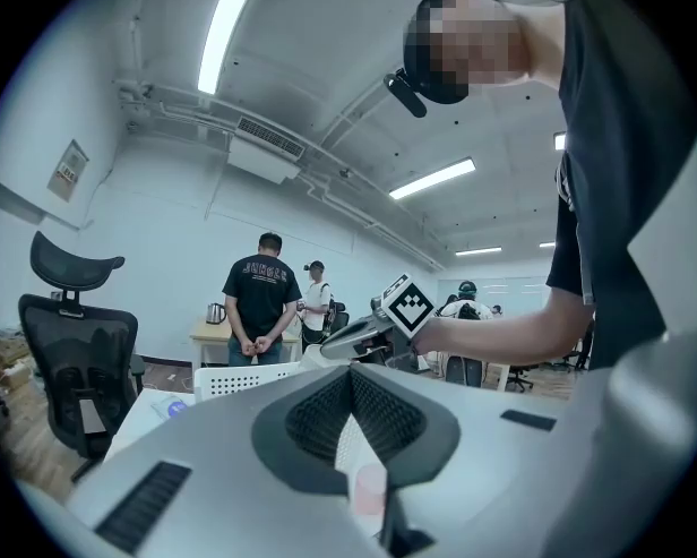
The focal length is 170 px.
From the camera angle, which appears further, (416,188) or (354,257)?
(354,257)

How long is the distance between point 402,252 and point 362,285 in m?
1.883

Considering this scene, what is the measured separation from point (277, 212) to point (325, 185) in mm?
903

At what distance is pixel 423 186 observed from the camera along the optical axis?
211.0 centimetres

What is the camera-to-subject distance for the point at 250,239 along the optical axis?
2.358m

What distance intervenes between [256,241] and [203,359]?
1874 millimetres

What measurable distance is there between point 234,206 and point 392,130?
2.626 metres

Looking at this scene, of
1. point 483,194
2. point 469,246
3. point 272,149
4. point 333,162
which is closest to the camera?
point 272,149

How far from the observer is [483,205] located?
3.332m

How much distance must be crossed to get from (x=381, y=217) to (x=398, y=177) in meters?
1.018

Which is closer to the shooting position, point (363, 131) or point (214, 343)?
point (214, 343)

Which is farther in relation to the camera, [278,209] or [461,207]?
[461,207]

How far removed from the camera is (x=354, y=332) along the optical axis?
297 millimetres

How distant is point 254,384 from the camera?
0.379m

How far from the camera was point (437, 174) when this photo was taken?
1.838m

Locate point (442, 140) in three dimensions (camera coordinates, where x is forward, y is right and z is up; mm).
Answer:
(2060, 1483, 2180)

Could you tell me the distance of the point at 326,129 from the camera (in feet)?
6.365

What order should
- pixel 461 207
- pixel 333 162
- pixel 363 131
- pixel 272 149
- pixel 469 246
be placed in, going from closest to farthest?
pixel 272 149
pixel 363 131
pixel 333 162
pixel 461 207
pixel 469 246

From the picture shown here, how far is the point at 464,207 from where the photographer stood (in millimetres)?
3628

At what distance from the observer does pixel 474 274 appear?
483.1 centimetres

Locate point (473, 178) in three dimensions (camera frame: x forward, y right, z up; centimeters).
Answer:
(264.1, 245.5, 199.0)

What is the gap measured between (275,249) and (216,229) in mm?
1556

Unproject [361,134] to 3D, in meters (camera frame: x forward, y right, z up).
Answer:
(2.202, 0.202, 2.265)
